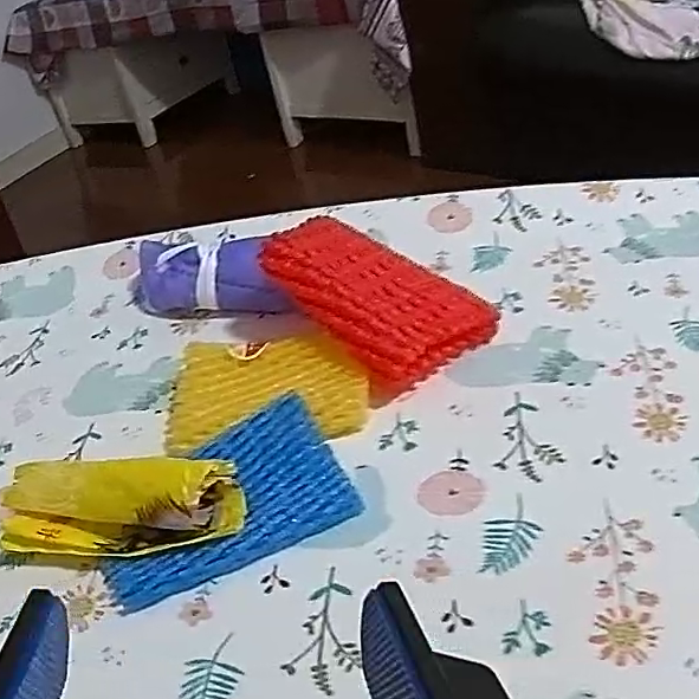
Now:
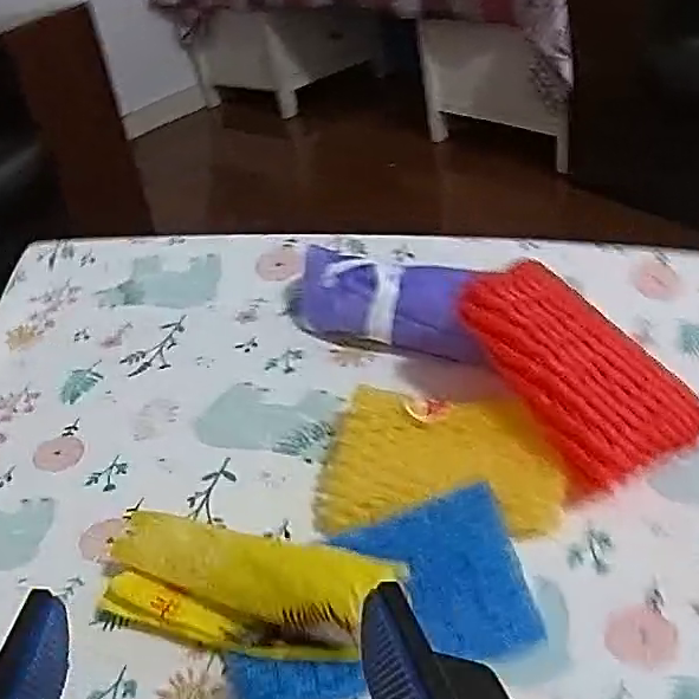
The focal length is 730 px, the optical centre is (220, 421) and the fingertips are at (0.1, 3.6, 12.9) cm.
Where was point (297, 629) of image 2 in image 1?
[149, 524]
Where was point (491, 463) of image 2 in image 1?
[303, 381]
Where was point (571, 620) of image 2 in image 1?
[386, 490]
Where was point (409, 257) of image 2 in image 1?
[230, 236]
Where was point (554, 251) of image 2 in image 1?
[356, 209]
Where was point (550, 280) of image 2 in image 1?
[338, 228]
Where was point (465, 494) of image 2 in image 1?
[282, 408]
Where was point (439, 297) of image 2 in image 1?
[250, 261]
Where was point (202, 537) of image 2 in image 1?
[69, 471]
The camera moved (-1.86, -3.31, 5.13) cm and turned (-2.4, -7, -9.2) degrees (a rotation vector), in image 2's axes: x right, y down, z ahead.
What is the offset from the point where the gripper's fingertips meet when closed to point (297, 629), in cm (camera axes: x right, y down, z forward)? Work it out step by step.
Same point in image 1: (149, 524)
Lens distortion: small
Without the rotation = (149, 524) rotated by (2.4, 7, 9.2) degrees = (225, 487)
Shift in y = 487 - 629 = -142 px
Pixels from centre = 487 - 421 = 66 px
Depth = (focal length * move down - pixels from centre * move ahead) / shift = (730 * (-3.31) - 66 * 5.13) / (-142) = (-2416.3 - 338.58) / (-142) = -2754.88 / (-142) = 19.4 cm
Right of the camera ≈ 2.1 cm
Down from the camera ≈ 5.7 cm
Offset = (right, down, depth) - fingertips = (2.1, 5.7, 19.4) - (0.1, 3.6, 12.9) = (2.0, 2.1, 6.5) cm
Between the fingers? no
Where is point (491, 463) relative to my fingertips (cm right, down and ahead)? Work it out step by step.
Same point in image 1: (303, 381)
Lens distortion: small
Without the rotation = (303, 381) rotated by (2.4, 7, 9.2) degrees = (403, 371)
Shift in y = 371 - 463 = -92 px
Pixels from centre = 371 - 421 = -50 px
Depth = (focal length * move down - pixels from centre * move ahead) / shift = (730 * (-3.31) - (-50) * 5.13) / (-92) = (-2416.3 - (-256.5)) / (-92) = -2159.8 / (-92) = 23.5 cm
Right of the camera ≈ 9.2 cm
Down from the camera ≈ 1.4 cm
Offset = (right, down, depth) - fingertips = (9.2, 1.4, 23.5) - (0.1, 3.6, 12.9) = (9.1, -2.2, 10.6) cm
Between the fingers? no
